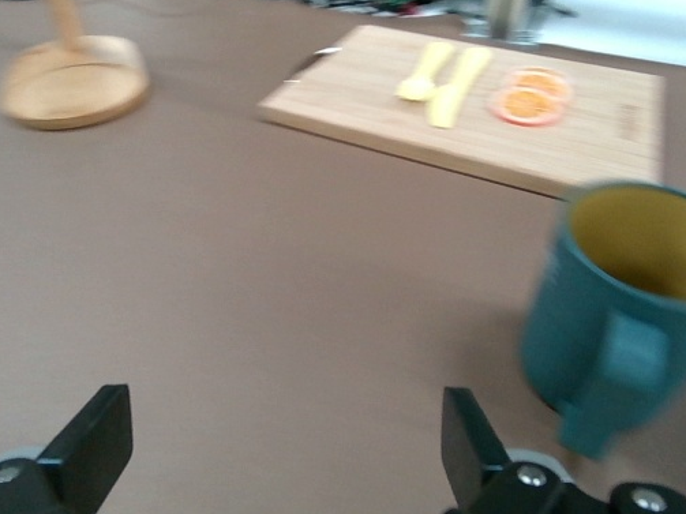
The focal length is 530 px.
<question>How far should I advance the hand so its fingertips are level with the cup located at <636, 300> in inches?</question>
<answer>1.7 in</answer>
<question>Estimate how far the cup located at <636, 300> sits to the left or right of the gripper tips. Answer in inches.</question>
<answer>5.3 in to the right</answer>
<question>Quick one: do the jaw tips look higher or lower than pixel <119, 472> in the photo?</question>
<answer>higher</answer>
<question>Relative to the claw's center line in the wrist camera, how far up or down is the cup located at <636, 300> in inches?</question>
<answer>1.0 in up</answer>
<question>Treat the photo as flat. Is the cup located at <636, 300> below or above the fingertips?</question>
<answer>above</answer>
